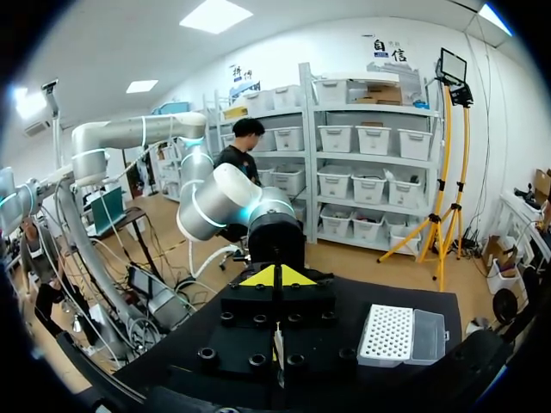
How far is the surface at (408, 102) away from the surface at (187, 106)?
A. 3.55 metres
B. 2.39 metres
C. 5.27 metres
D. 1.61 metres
A

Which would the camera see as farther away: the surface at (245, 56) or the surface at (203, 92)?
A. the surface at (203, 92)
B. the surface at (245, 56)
A

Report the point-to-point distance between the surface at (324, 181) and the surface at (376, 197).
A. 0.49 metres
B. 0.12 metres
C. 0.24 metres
A

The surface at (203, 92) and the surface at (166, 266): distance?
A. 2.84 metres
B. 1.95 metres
A

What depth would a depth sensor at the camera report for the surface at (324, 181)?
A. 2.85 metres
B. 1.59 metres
B

